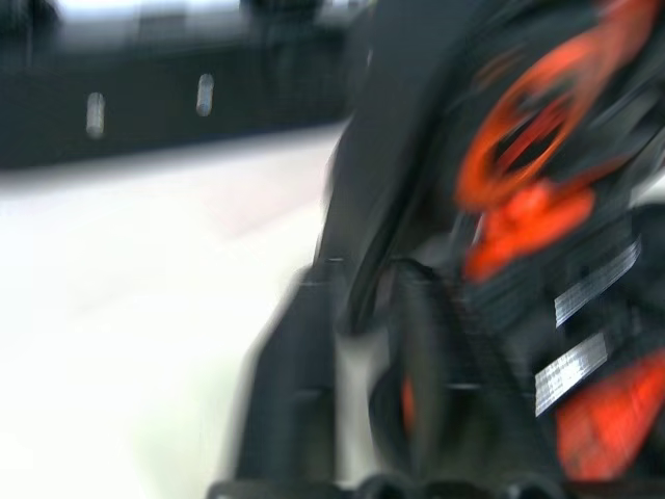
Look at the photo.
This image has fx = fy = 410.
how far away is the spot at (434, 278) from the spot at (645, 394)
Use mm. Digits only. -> 110
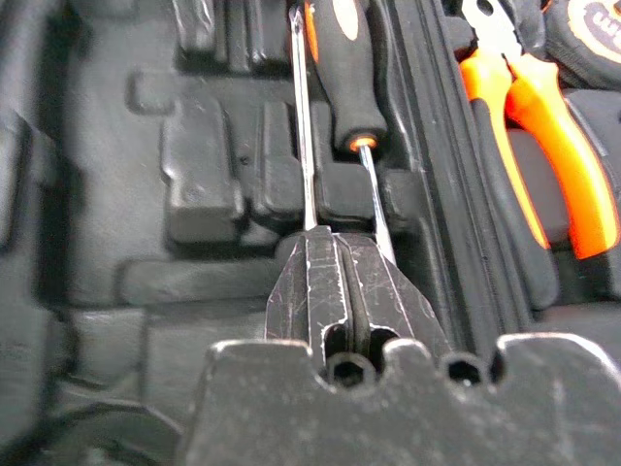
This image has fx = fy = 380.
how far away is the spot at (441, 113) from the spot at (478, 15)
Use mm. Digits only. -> 62
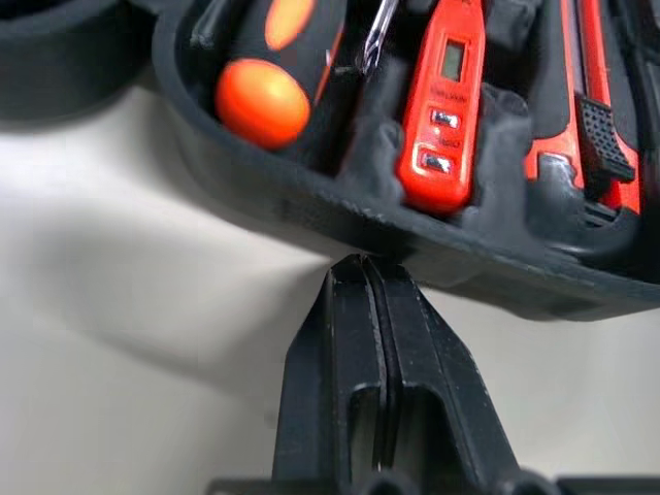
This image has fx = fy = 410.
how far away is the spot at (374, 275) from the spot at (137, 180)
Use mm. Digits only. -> 58
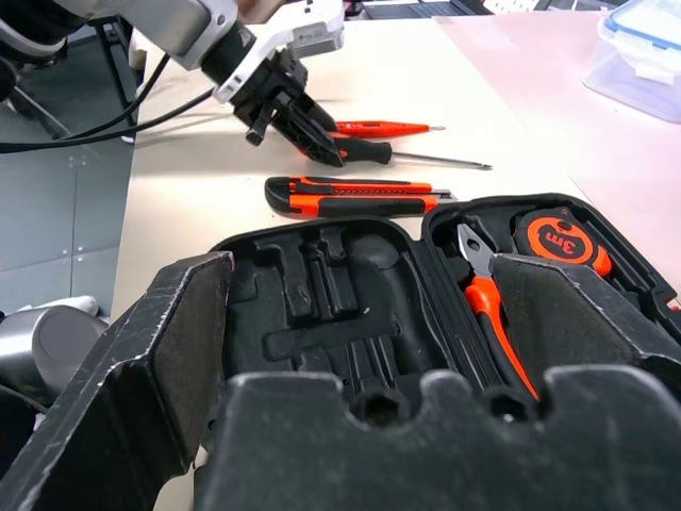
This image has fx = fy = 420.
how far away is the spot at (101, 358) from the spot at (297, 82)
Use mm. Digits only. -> 303
